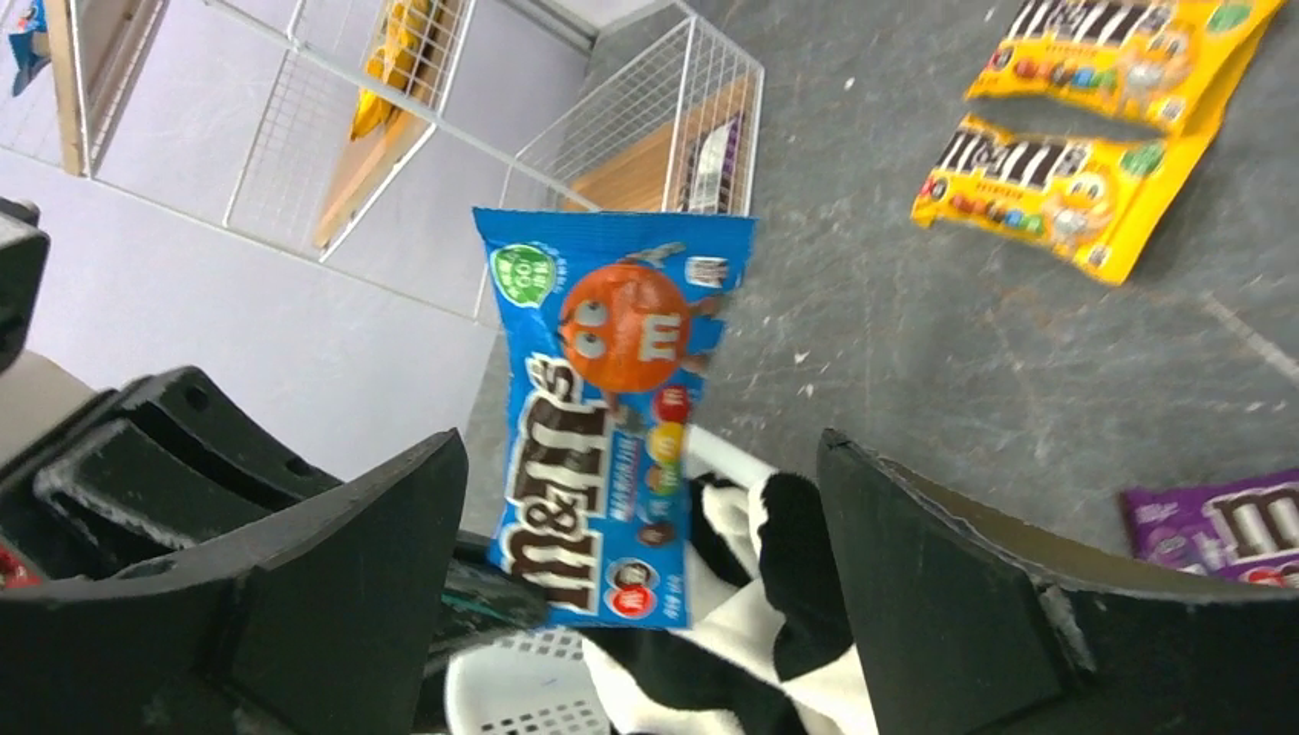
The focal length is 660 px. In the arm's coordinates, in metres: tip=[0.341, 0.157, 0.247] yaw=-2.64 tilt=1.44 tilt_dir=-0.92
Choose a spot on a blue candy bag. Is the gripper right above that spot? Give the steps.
Blue candy bag: pixel (615, 282)
Going straight down, the gripper lands at: (1059, 571)
Gap right in the image ≈ 0.004 m
Gap up in the image ≈ 0.038 m
Image right, in the arm's axes = (cos(yaw), sin(yaw)) = (cos(-2.64), sin(-2.64)) = (-0.877, -0.481)
Image up, in the arm's axes = (-sin(yaw), cos(yaw)) = (0.481, -0.877)
Move = gap right * image right + gap up * image up = 0.004 * (-0.877, -0.481) + 0.038 * (0.481, -0.877) = (0.015, -0.035) m
New position = tip + move = (0.341, 0.157) + (0.015, -0.035) = (0.356, 0.122) m
Length of the move = sqrt(0.015^2 + (-0.035)^2) = 0.038 m
Lined up (within 0.02 m)? 0.038 >= 0.02, so no
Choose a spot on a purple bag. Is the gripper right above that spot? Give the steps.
Purple bag: pixel (1220, 532)
Going straight down, the gripper lands at: (1059, 571)
Gap right in the image ≈ 0.062 m
Gap up in the image ≈ 0.003 m
Image right, in the arm's axes = (cos(yaw), sin(yaw)) = (cos(-2.64), sin(-2.64)) = (-0.877, -0.481)
Image up, in the arm's axes = (-sin(yaw), cos(yaw)) = (0.481, -0.877)
Move = gap right * image right + gap up * image up = 0.062 * (-0.877, -0.481) + 0.003 * (0.481, -0.877) = (-0.053, -0.032) m
New position = tip + move = (0.341, 0.157) + (-0.053, -0.032) = (0.288, 0.125) m
Length of the move = sqrt((-0.053)^2 + (-0.032)^2) = 0.062 m
Lined up (within 0.02 m)? 0.062 >= 0.02, so no
